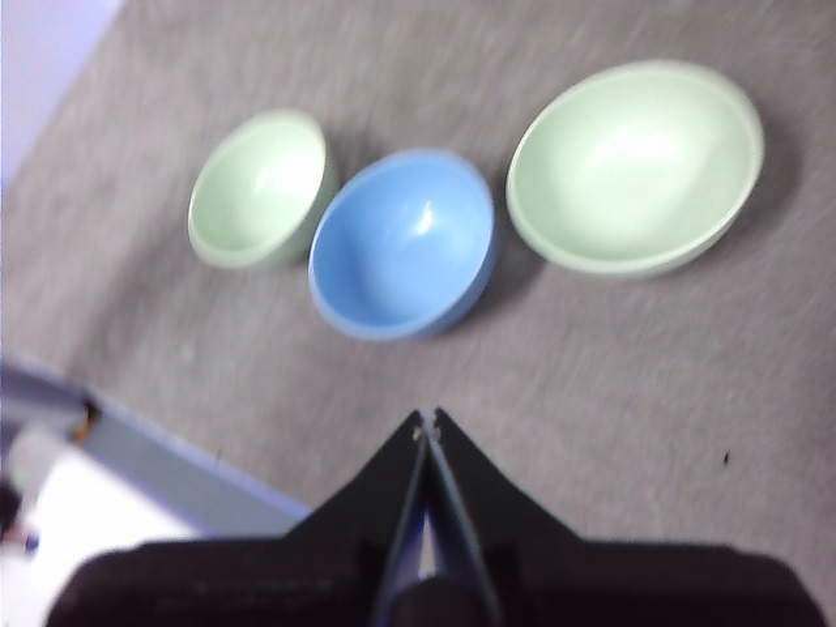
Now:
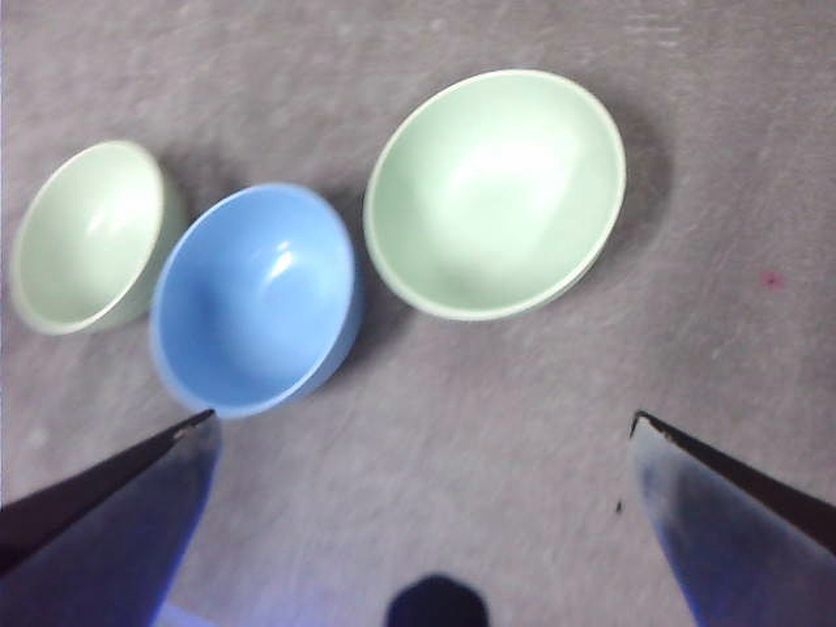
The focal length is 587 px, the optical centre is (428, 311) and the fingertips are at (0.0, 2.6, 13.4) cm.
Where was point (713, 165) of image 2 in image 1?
out of view
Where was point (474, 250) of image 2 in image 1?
[603, 220]
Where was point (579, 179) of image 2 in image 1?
[710, 166]
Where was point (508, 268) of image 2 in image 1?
[635, 238]
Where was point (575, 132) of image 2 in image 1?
[709, 125]
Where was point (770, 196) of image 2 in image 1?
out of view
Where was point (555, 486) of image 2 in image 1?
[664, 435]
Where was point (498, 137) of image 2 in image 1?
[633, 127]
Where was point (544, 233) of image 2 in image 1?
[672, 211]
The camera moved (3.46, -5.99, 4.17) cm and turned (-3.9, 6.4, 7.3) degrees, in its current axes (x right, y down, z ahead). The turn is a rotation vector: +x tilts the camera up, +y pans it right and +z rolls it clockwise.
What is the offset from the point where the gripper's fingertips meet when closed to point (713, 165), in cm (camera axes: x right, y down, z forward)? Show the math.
Match in image 1: out of view, so can't triangulate
Estimated depth ≈ 31.9 cm
Right of the camera = (x - centre x) × depth / focal length = (713 - 428) × 31.9 / 587 = 15.5 cm
Down from the camera = (y - centre y) × depth / focal length = (165 - 311) × 31.9 / 587 = -7.9 cm
From the fingertips = (right, down, depth) - fingertips = (15.5, -7.9, 31.9) - (0.0, 2.6, 13.4) = (15.5, -10.5, 18.5) cm
Would the fingertips close on that exact spot? no
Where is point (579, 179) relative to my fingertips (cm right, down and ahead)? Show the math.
Match in image 1: (710, 166)
Lens distortion: small
Corrected for the turn = (710, 166) rotated by (3.9, -6.4, -7.3) degrees = (616, 100)
Parallax in y = 100 - 179 = -79 px
Pixels from centre = 100 - 311 = -211 px
Depth = (focal length × move down - pixels from centre × move ahead) / parallax = (587 × (-5.99) - (-211) × 4.17) / (-79) = (-3516.13 - (-879.87)) / (-79) = -2636.26 / (-79) = 33.4 cm
Right of the camera = (x - centre x) × depth / focal length = (579 - 428) × 33.4 / 587 = 8.6 cm
Down from the camera = (y - centre y) × depth / focal length = (179 - 311) × 33.4 / 587 = -7.5 cm
From the fingertips = (right, down, depth) - fingertips = (8.6, -7.5, 33.4) - (0.0, 2.6, 13.4) = (8.6, -10.1, 20.0) cm
Would the fingertips close on that exact spot? no
